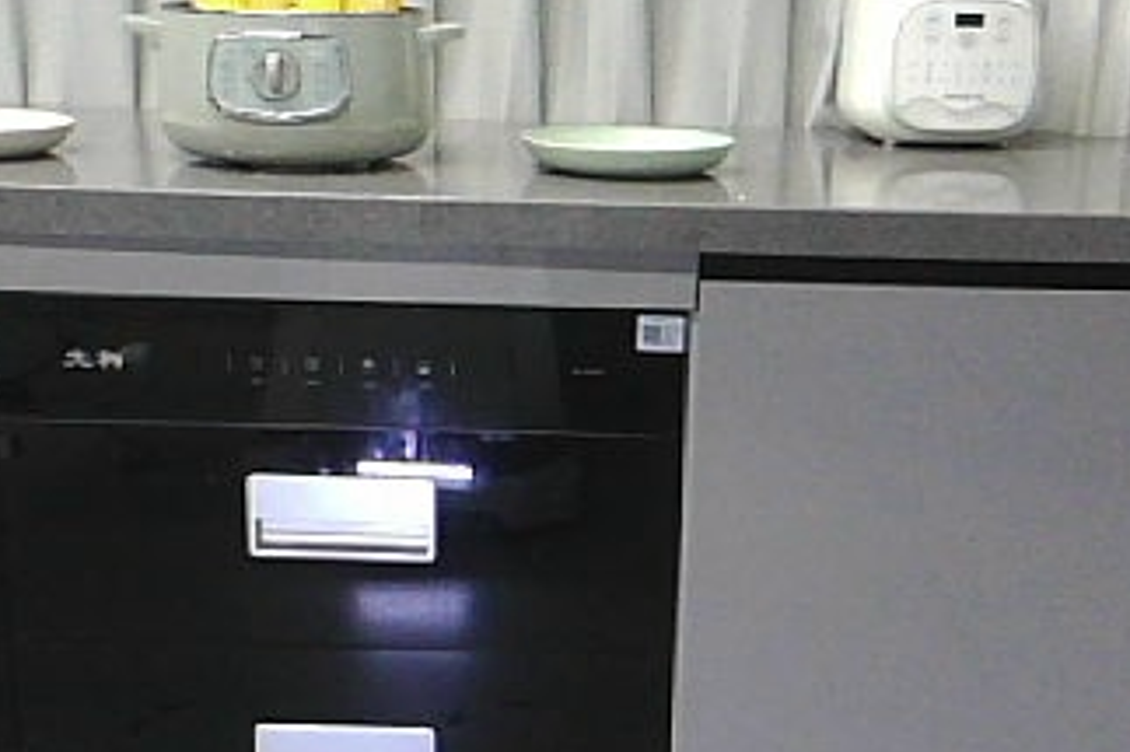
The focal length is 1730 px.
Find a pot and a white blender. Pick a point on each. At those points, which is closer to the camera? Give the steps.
Pot: at (274, 89), depth ≈ 145.0 cm
White blender: at (942, 43), depth ≈ 175.2 cm
Comparison: 145.0 < 175.2
Answer: pot
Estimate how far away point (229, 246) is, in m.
1.408
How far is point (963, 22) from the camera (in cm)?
174.6
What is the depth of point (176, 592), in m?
1.505
